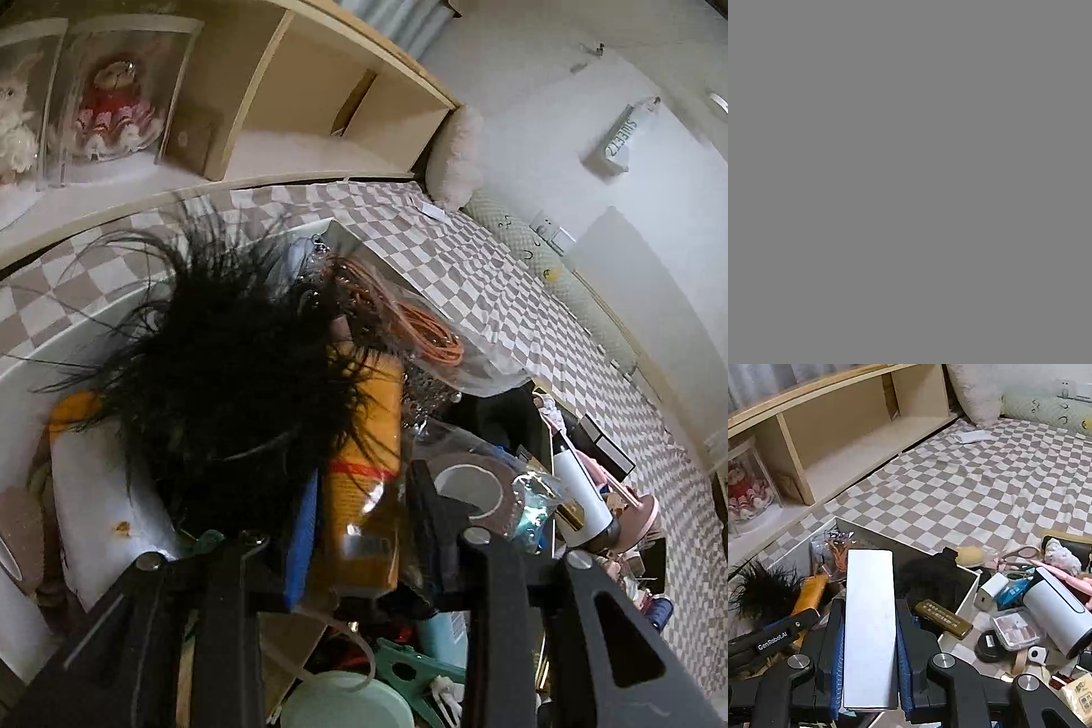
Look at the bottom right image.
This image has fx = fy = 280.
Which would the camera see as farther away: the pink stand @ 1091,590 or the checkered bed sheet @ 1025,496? Given the pink stand @ 1091,590 and the checkered bed sheet @ 1025,496, the farther one from the lens is the checkered bed sheet.
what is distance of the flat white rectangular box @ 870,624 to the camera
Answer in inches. The camera is separated from the flat white rectangular box @ 870,624 by 3.9 in.
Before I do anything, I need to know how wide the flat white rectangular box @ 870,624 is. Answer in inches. The real width of the flat white rectangular box @ 870,624 is roughly 0.7 in.
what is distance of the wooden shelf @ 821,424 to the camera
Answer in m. The wooden shelf @ 821,424 appears at a camera distance of 0.913 m.
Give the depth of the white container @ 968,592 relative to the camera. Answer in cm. In camera coordinates, the white container @ 968,592 has a depth of 32.0 cm.
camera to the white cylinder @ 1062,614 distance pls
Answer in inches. The white cylinder @ 1062,614 appears at a camera distance of 11.6 in.
